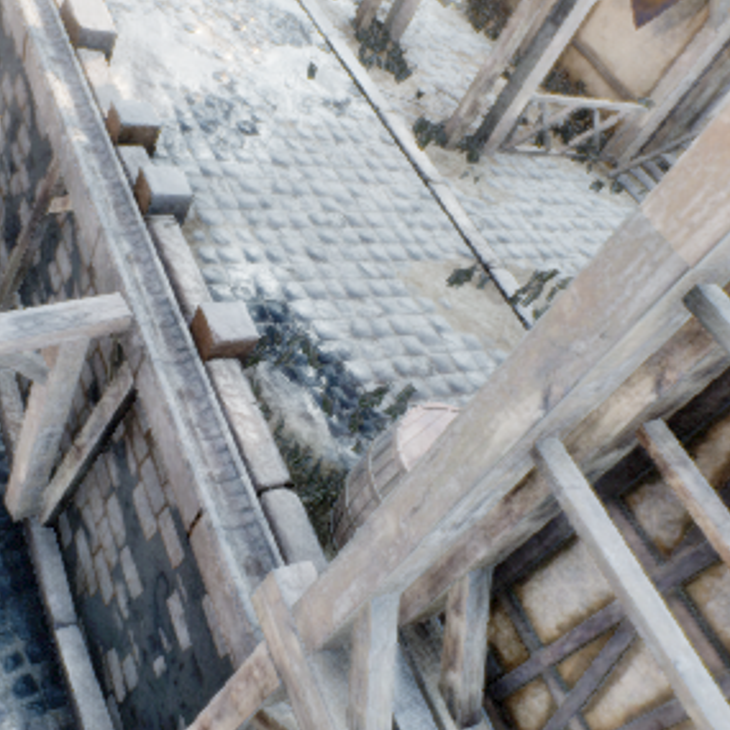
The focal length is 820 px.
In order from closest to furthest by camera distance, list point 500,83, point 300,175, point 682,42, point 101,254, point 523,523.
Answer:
point 523,523
point 101,254
point 300,175
point 682,42
point 500,83

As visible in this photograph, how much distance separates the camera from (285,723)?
4.63 meters

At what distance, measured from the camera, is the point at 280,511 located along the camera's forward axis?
584cm

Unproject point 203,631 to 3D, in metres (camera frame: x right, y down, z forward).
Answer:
(-1.25, 2.01, 6.13)

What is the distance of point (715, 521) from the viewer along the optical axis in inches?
126

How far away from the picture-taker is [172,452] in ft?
20.0

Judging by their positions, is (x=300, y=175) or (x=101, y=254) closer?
(x=101, y=254)

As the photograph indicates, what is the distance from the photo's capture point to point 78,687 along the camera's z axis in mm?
7255

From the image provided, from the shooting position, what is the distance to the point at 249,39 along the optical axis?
10555 millimetres

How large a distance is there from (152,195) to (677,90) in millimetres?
8136

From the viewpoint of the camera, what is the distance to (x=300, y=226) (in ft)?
27.5

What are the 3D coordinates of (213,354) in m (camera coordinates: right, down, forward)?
(-1.23, -0.09, 6.43)

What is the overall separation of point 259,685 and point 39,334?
304 centimetres

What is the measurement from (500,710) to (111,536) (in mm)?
4107

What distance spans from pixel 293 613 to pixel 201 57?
7575mm

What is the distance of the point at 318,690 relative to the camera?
417cm

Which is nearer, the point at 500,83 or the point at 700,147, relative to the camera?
the point at 700,147

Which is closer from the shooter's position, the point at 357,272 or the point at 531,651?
the point at 531,651

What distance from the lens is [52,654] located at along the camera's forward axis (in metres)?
7.65

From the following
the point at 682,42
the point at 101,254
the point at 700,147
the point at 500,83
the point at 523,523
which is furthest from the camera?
the point at 500,83

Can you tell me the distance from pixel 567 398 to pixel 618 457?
958 mm

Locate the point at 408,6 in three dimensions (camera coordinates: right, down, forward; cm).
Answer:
(58, -525, 1206)

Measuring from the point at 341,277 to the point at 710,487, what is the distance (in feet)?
17.3
